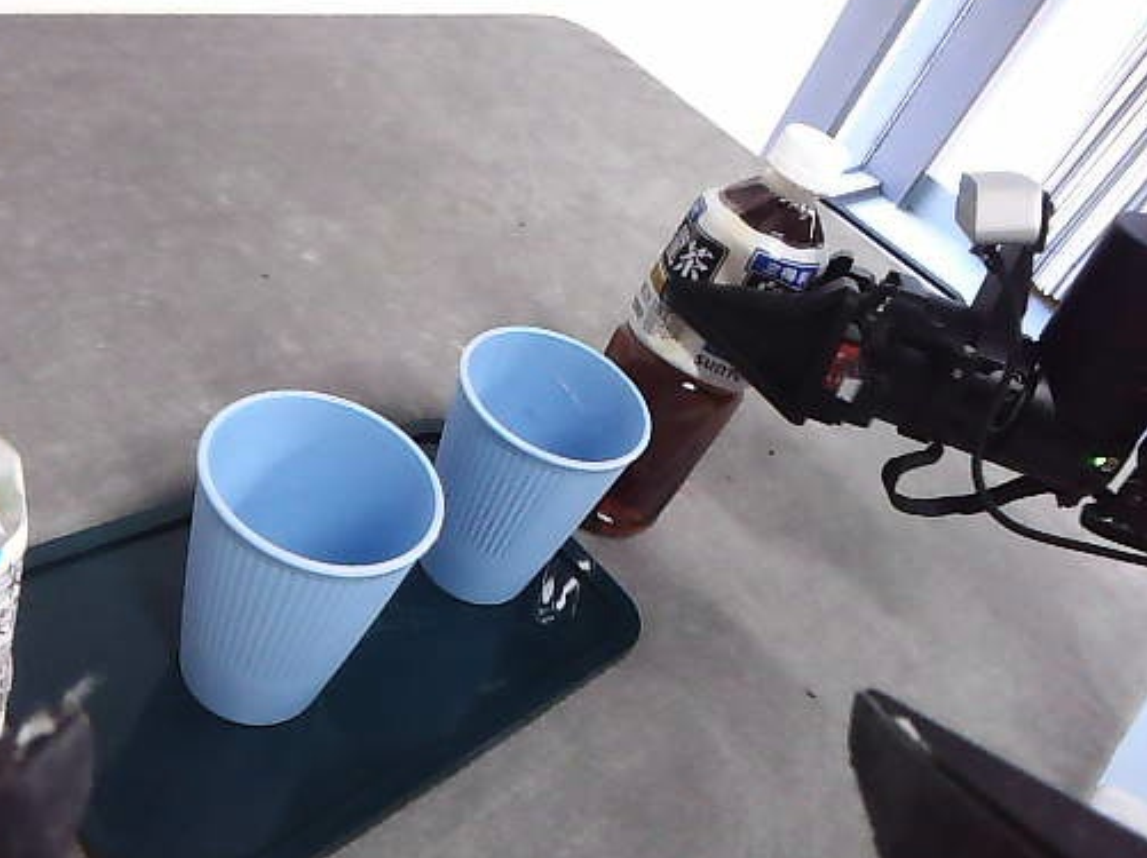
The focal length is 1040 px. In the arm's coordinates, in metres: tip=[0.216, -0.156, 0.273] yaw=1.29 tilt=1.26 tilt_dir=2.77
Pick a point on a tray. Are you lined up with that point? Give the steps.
Tray: pixel (209, 808)
Where the gripper would land, going straight down: below the picture
Gap right in the picture ~ -0.027 m
Gap up in the picture ~ 0.134 m
Picture right, in the arm's axes = (cos(yaw), sin(yaw)) = (cos(1.29), sin(1.29)) = (0.277, 0.961)
Picture up, in the arm's axes = (-sin(yaw), cos(yaw)) = (-0.961, 0.277)
Move = gap right * picture right + gap up * picture up = -0.027 * (0.277, 0.961) + 0.134 * (-0.961, 0.277) = (-0.136, 0.011) m
Goal = tip + move = (0.216, -0.156) + (-0.136, 0.011) = (0.080, -0.145) m
Length of the move = sqrt((-0.136)**2 + 0.011**2) = 0.136 m
Lined up (within 0.02 m)? 0.136 >= 0.02, so no
